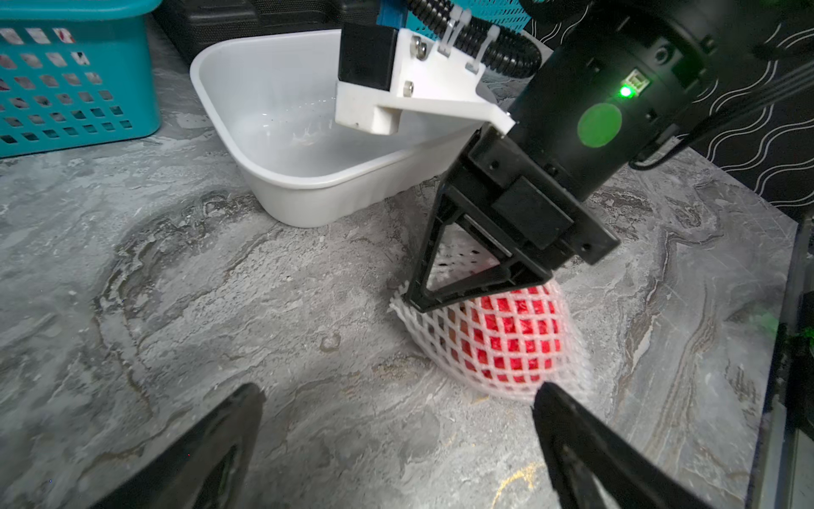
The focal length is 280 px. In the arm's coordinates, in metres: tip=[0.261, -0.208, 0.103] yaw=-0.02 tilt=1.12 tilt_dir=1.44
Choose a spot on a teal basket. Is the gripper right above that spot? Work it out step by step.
Teal basket: at (77, 92)
Going straight down, the gripper lands at: (366, 430)
Gap right in the image ~ -0.210 m
Gap up in the image ~ 0.169 m
Image right, in the arm's axes = (cos(yaw), sin(yaw)) = (cos(-0.02), sin(-0.02)) = (1.000, -0.020)
Image up, in the arm's axes = (-sin(yaw), cos(yaw)) = (0.020, 1.000)
Move = gap right * image right + gap up * image up = -0.210 * (1.000, -0.020) + 0.169 * (0.020, 1.000) = (-0.207, 0.173) m
Target = tip + move = (0.261, -0.208) + (-0.207, 0.173) = (0.054, -0.035) m
Length of the move = sqrt((-0.207)**2 + 0.173**2) = 0.270 m
Lined up (within 0.02 m)? 0.270 >= 0.02, so no
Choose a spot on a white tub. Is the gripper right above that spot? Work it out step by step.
White tub: at (244, 94)
Going straight down, the gripper lands at: (366, 430)
Gap right in the image ~ -0.131 m
Gap up in the image ~ 0.232 m
Image right, in the arm's axes = (cos(yaw), sin(yaw)) = (cos(-0.02), sin(-0.02)) = (1.000, -0.020)
Image up, in the arm's axes = (-sin(yaw), cos(yaw)) = (0.020, 1.000)
Move = gap right * image right + gap up * image up = -0.131 * (1.000, -0.020) + 0.232 * (0.020, 1.000) = (-0.126, 0.235) m
Target = tip + move = (0.261, -0.208) + (-0.126, 0.235) = (0.135, 0.027) m
Length of the move = sqrt((-0.126)**2 + 0.235**2) = 0.267 m
Lined up (within 0.02 m)? 0.267 >= 0.02, so no
